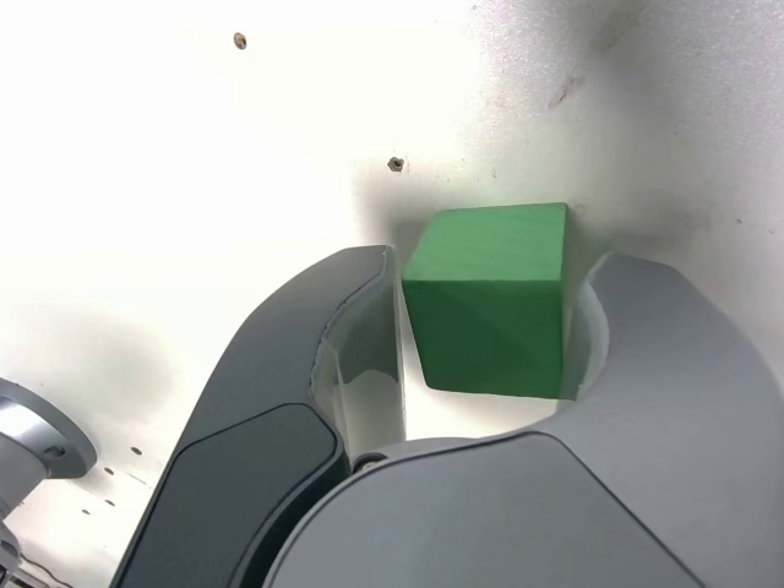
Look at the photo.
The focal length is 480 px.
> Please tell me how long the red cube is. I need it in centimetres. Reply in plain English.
I don't see any red cube in this image.
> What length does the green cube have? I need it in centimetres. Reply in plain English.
Along its longest axis, the green cube measures 5.5 cm.
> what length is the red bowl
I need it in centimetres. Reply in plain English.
I'd need a view that shows the red bowl, and this one doesn't.
